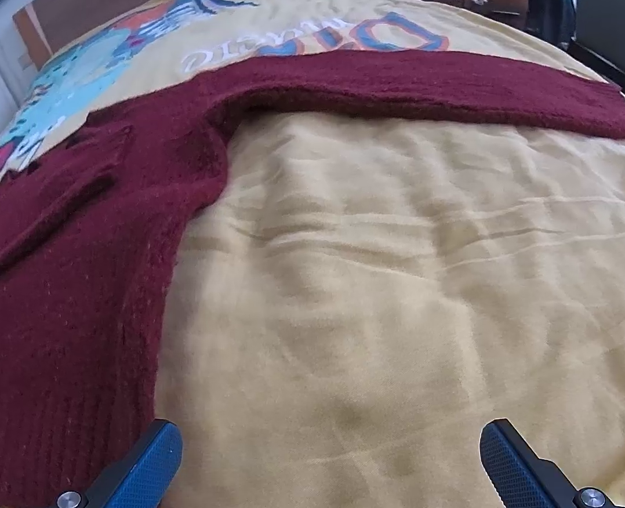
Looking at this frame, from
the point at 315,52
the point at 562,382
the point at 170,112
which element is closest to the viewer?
the point at 562,382

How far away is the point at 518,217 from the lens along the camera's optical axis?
176 mm

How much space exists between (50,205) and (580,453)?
392 mm

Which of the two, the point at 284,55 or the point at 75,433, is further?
the point at 284,55

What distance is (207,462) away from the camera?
0.125 metres

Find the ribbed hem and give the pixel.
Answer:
(28,460)

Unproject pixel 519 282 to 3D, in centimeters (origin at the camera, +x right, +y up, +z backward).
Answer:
(10.0, -1.0, -15.3)

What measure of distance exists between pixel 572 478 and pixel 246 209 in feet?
0.718

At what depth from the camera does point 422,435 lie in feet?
0.395

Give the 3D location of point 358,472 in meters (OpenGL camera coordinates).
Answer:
(0.017, -0.081, -0.116)

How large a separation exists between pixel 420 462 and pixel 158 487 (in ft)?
0.310

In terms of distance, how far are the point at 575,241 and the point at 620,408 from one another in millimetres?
94

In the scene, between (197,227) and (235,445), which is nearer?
(235,445)

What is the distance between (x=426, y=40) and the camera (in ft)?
1.224

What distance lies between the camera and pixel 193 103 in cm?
31.1

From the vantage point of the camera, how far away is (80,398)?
14.6cm

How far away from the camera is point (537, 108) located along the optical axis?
8.87 inches

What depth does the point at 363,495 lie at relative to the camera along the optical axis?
0.110 metres
